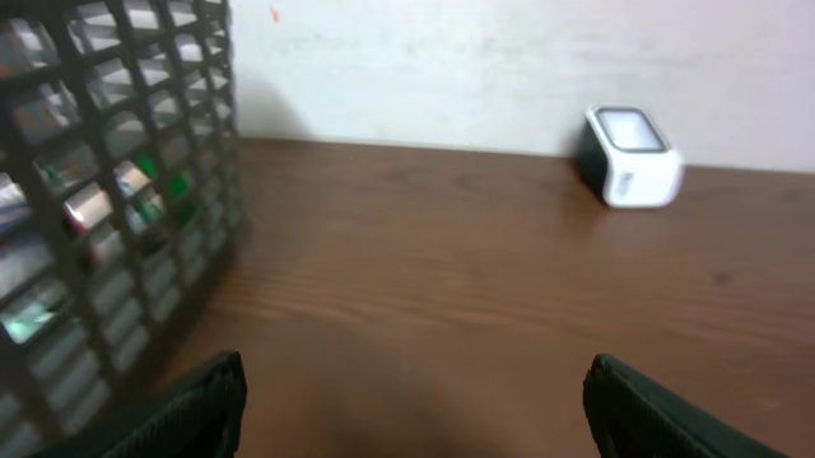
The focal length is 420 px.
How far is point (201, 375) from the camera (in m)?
0.08
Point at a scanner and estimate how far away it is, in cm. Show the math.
Pixel: (628, 155)
Endpoints: (573, 157), (681, 157)
Apparent size = 681 - 573 = 108 px
Actual size: about 12.7 cm
Depth = focal length * actual size / apparent size = 420 * 12.7 / 108 = 49.4 cm
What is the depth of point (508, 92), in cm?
56.4
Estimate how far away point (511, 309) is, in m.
0.35
